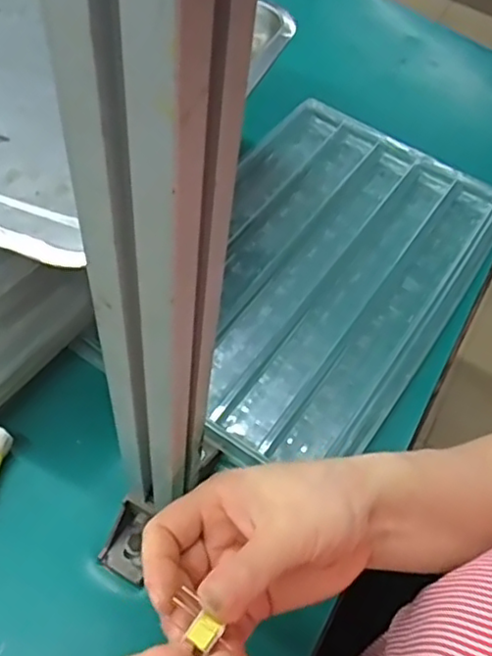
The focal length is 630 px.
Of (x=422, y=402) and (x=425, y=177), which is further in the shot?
(x=425, y=177)

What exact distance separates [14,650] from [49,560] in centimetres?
4.9

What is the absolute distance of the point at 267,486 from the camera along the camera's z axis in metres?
0.290

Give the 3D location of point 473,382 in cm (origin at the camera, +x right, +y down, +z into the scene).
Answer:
(48.4, 11.5, 135.4)

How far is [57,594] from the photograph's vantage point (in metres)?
0.369

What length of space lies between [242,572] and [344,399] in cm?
19.6

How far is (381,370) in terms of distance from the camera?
44.7 centimetres

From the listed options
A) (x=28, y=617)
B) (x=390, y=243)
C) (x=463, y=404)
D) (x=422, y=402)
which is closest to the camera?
(x=28, y=617)

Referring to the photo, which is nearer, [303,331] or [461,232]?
[303,331]

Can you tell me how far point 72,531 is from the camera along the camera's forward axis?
383 millimetres

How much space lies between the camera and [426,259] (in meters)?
0.505

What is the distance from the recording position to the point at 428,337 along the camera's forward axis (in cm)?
45.7

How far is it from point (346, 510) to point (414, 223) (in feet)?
1.027

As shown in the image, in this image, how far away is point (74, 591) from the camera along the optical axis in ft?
1.213

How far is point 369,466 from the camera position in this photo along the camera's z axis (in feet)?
1.006

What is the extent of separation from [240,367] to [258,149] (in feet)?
0.707

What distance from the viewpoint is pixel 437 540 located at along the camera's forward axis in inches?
12.36

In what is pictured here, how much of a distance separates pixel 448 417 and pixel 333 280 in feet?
3.254

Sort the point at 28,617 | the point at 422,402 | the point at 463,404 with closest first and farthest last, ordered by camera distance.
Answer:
1. the point at 28,617
2. the point at 422,402
3. the point at 463,404

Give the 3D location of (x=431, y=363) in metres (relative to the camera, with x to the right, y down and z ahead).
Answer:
(0.133, 0.025, 0.456)

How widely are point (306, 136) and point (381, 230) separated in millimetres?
128

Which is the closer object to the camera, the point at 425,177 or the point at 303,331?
the point at 303,331

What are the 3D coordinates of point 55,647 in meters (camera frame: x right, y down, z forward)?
(-0.106, 0.178, 0.354)
